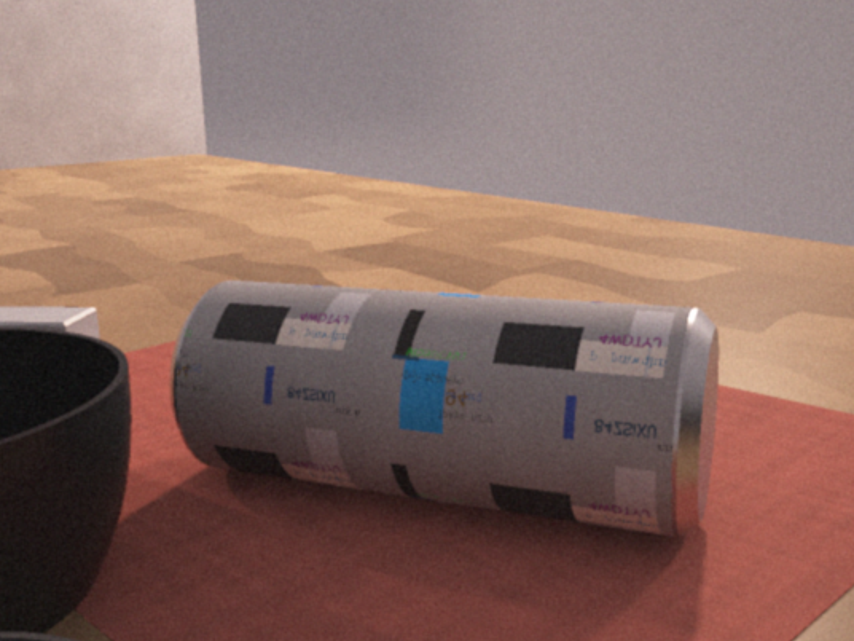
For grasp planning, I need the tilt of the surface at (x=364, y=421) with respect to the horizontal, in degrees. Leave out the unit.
87
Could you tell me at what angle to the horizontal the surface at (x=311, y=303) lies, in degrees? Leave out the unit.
20
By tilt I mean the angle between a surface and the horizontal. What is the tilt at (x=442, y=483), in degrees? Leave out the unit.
58
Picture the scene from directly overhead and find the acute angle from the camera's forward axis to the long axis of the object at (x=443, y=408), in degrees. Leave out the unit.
69
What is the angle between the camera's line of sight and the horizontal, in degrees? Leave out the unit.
14
